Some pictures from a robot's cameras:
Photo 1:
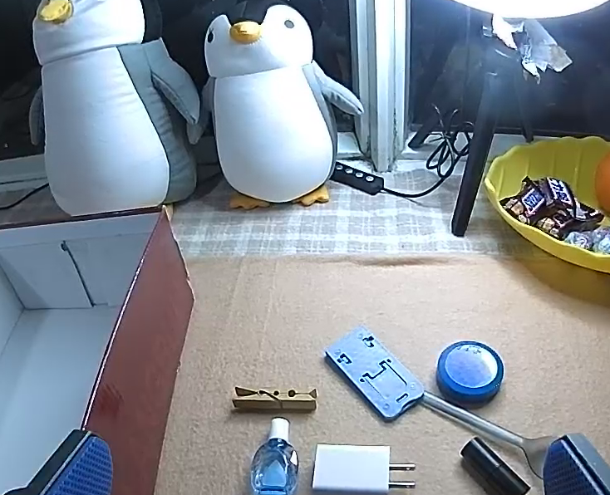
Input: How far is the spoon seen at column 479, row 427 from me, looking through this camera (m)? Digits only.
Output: 0.32
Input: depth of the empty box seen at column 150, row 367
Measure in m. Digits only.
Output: 0.33
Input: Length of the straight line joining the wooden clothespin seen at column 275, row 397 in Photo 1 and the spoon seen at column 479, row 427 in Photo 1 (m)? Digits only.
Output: 0.14
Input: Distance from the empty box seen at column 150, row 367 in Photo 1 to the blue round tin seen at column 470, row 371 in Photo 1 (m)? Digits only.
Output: 0.22
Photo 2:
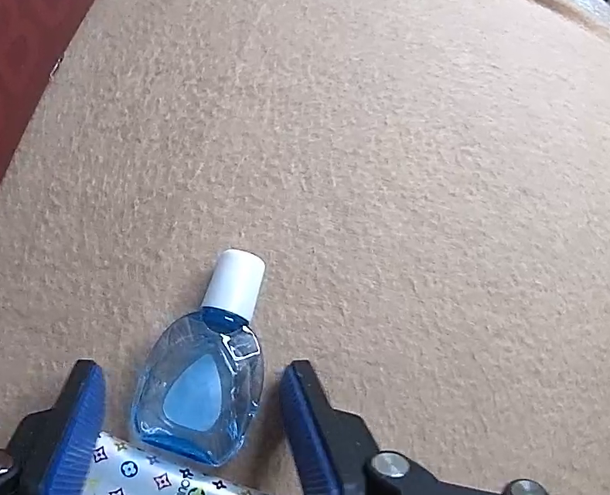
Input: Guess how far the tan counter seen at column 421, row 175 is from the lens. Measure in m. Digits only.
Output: 0.15
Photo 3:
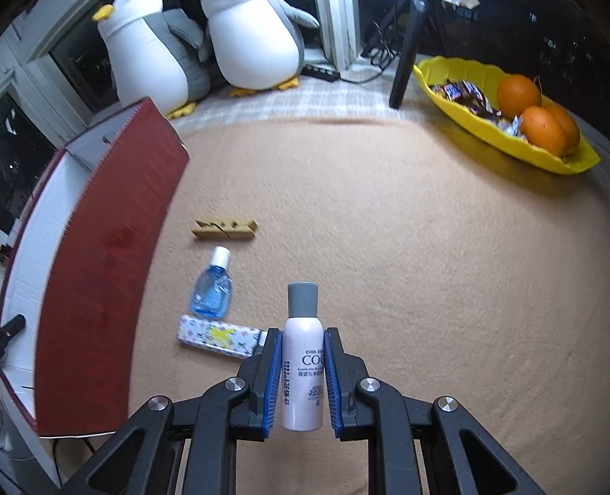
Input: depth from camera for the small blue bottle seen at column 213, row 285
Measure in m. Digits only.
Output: 0.19
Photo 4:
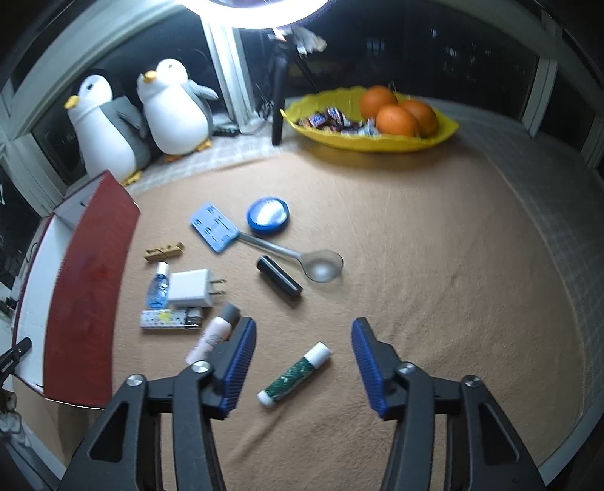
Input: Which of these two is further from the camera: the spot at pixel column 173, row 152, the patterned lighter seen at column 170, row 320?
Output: spot at pixel column 173, row 152
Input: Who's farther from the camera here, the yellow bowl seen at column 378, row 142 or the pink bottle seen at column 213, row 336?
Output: yellow bowl
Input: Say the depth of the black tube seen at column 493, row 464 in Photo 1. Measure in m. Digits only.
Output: 0.29
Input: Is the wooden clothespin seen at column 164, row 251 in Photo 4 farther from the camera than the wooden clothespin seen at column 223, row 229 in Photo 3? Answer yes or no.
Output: yes
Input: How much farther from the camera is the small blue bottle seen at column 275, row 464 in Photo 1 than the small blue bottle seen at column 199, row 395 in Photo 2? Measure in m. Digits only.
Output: 0.19
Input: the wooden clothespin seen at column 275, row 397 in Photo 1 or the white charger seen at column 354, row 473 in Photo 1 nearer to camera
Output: white charger
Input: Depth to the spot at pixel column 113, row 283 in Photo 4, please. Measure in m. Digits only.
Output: 0.23
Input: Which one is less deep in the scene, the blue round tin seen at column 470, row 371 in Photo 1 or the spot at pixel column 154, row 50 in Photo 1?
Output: blue round tin seen at column 470, row 371 in Photo 1
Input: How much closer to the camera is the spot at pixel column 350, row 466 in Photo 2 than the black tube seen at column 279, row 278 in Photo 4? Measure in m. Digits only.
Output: 0.13
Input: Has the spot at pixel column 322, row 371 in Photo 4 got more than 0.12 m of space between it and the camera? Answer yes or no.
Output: yes
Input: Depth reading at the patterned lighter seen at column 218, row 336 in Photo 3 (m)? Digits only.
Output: 0.17
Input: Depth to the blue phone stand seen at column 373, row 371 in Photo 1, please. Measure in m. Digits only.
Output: 0.36
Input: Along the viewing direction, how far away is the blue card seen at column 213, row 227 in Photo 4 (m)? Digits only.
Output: 0.27
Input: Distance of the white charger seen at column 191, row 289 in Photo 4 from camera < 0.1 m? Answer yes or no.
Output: no
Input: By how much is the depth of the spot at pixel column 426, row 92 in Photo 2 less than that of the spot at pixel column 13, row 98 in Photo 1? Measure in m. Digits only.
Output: 0.46
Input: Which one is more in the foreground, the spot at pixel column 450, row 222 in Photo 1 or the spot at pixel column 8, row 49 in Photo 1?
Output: spot at pixel column 450, row 222 in Photo 1
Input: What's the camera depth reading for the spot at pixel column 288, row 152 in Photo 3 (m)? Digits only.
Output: 0.25
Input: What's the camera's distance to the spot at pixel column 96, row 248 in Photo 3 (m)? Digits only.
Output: 0.15
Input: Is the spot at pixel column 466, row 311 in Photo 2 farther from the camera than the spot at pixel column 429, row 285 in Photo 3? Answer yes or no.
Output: no
